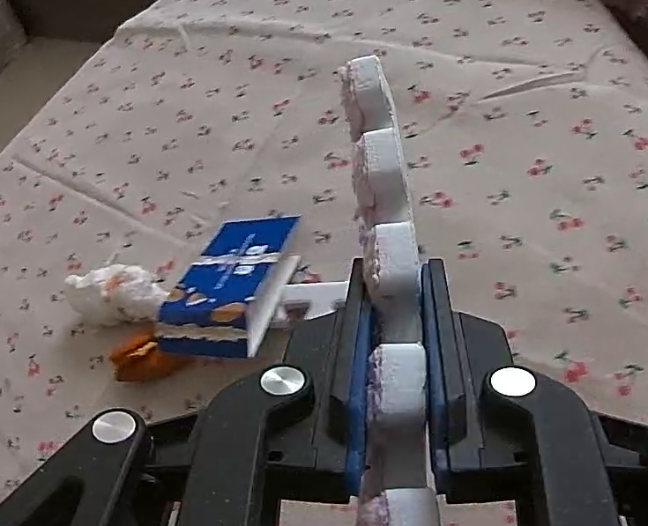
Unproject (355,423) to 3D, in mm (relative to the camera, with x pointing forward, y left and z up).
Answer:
(81, -4, -25)

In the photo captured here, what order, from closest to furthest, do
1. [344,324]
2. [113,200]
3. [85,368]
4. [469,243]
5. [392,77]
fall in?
[344,324]
[469,243]
[85,368]
[392,77]
[113,200]

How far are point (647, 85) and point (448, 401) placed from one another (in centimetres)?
34.6

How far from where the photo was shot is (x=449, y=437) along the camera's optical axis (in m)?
0.076

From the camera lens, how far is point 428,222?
0.315 m

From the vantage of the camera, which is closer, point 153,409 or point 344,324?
point 344,324

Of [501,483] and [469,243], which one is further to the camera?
[469,243]

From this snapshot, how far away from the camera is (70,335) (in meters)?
0.357

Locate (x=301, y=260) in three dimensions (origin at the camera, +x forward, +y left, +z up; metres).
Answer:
(0.331, 0.014, 0.001)

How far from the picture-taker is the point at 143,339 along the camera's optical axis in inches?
12.30

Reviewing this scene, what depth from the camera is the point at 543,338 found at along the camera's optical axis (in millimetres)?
258

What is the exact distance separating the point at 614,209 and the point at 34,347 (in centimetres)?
39.9

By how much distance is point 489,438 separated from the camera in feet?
0.246

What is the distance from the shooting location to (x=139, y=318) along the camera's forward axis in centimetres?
32.5

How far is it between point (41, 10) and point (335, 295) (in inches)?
51.11

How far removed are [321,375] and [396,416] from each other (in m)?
0.014

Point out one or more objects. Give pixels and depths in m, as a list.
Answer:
- orange scrap (146,358): 0.310 m
- notched white foam strip (389,239): 0.112 m
- crumpled white tissue (111,292): 0.330 m
- cherry-print sheet (490,62): 0.363 m
- blue carton (234,283): 0.291 m

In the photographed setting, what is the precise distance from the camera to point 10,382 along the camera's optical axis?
13.85 inches
